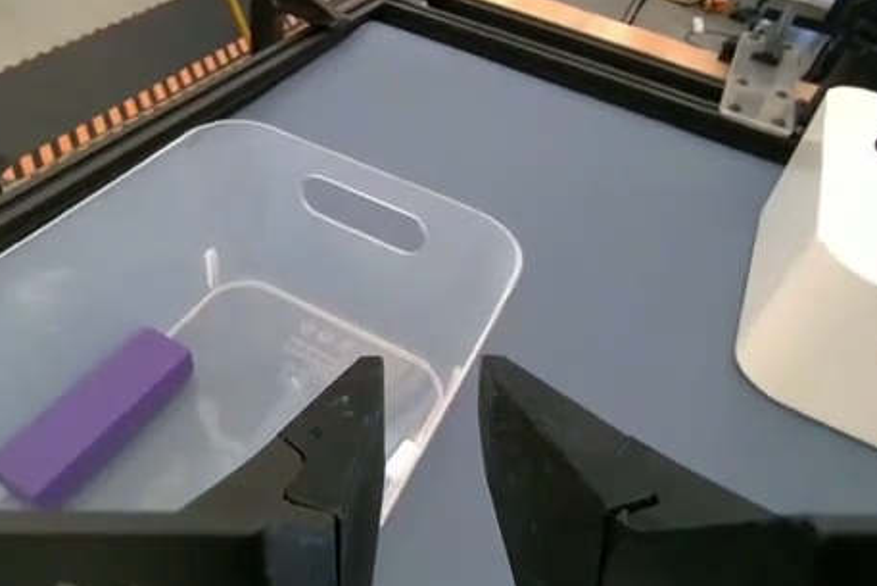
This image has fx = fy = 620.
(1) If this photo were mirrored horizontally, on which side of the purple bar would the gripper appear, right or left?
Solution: Left
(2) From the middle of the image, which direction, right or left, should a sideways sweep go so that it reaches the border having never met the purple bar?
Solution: Right
